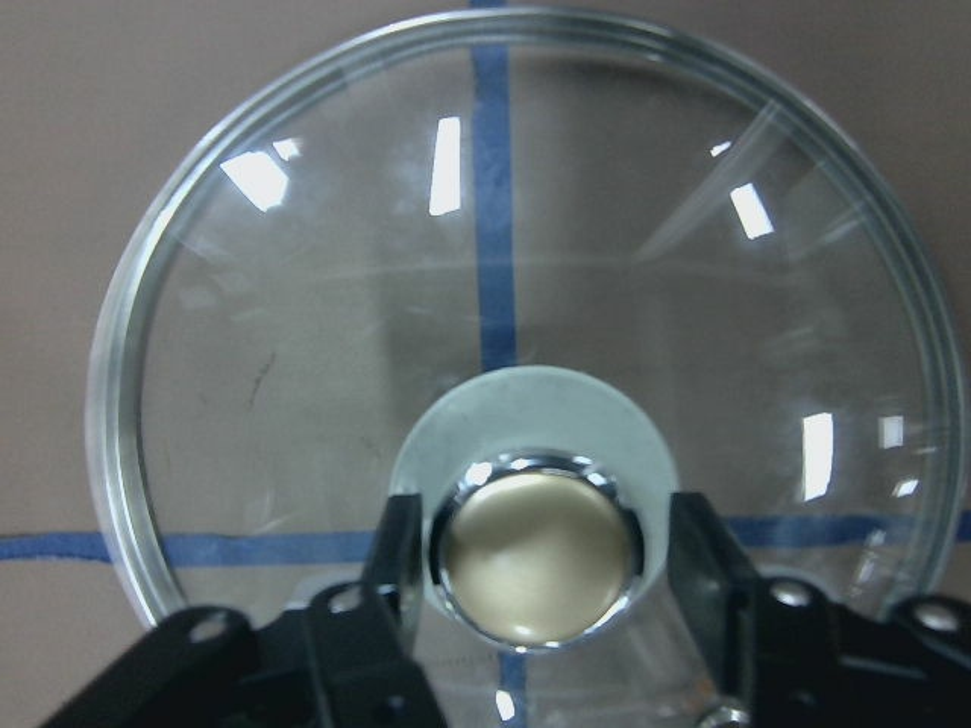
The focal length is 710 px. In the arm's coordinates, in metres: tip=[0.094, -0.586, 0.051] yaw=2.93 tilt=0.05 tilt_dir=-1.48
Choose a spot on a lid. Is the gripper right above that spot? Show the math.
Lid: at (471, 193)
Going straight down, the gripper lands at: (548, 533)
Gap right in the picture ≈ -0.019 m
Gap up in the picture ≈ 0.078 m
Picture right, in the arm's axes = (cos(yaw), sin(yaw)) = (cos(2.93), sin(2.93)) = (-0.978, 0.210)
Picture up, in the arm's axes = (-sin(yaw), cos(yaw)) = (-0.210, -0.978)
Move = gap right · picture right + gap up · picture up = -0.019 · (-0.978, 0.210) + 0.078 · (-0.210, -0.978) = (0.002, -0.080) m
Goal = tip + move = (0.094, -0.586) + (0.002, -0.080) = (0.096, -0.666) m
Length of the move = √(0.002² + (-0.080)²) = 0.080 m
Lined up (within 0.02 m)? 0.080 ≥ 0.02, so no
